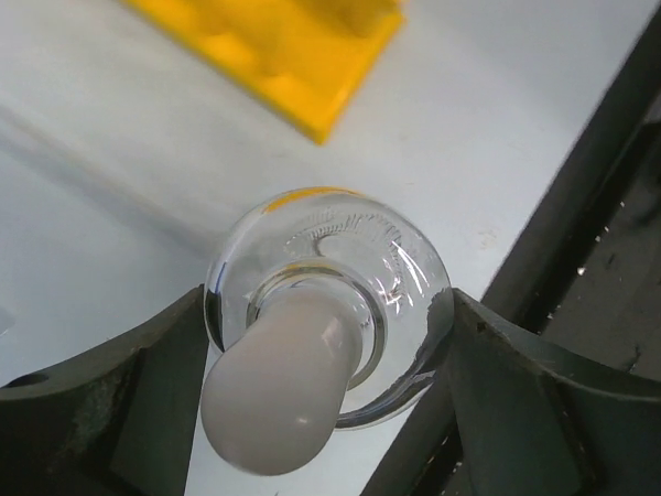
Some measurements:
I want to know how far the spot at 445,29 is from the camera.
Around 22.5 centimeters

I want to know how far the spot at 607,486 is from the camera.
Around 6.4 centimeters

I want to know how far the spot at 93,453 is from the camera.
Around 7.5 centimeters

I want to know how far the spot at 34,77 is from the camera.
Around 20.9 centimeters

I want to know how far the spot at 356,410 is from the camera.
Around 13.4 centimeters

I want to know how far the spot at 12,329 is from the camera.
Around 22.0 centimeters

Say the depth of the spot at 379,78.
Around 22.4 centimeters

